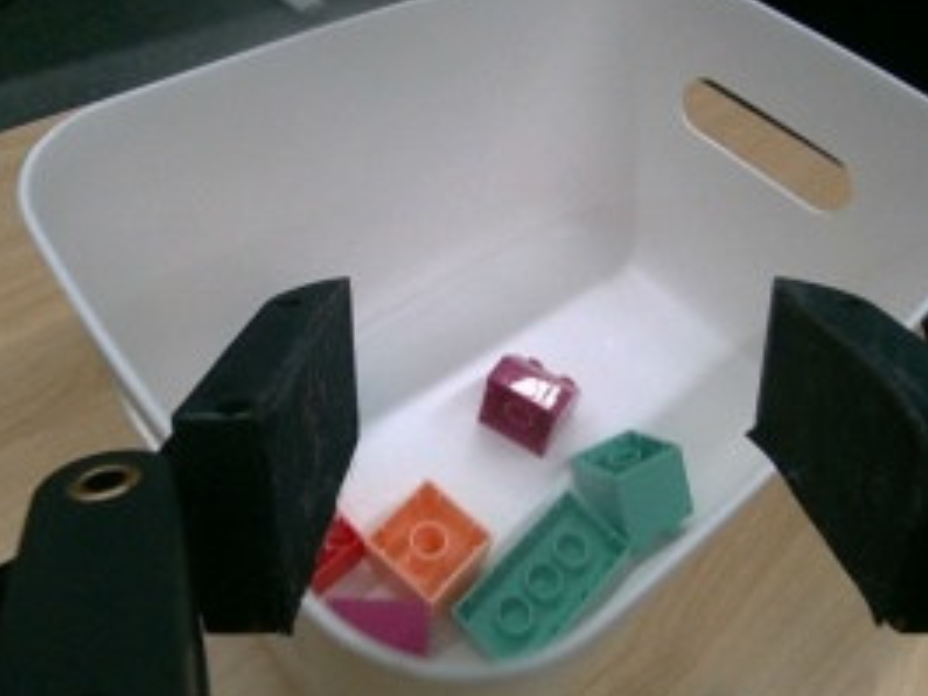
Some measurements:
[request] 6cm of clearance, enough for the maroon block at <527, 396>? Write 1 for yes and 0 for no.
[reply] 1
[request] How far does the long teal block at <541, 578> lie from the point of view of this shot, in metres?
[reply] Estimated at 0.27m.
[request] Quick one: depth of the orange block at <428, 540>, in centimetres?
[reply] I'd estimate 26cm.
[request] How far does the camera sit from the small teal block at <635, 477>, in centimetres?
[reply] 28cm from the camera.
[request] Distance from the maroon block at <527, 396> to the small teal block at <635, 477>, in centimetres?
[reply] About 5cm.
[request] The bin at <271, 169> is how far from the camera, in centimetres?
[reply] Estimated at 26cm.
